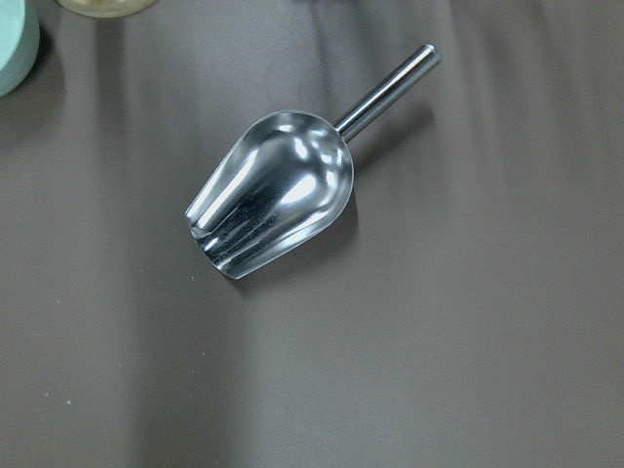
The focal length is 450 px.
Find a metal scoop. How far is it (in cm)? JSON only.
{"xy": [283, 184], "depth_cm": 34.9}
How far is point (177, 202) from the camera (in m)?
0.379
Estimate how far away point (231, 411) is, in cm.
36.1
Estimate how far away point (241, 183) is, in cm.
35.0
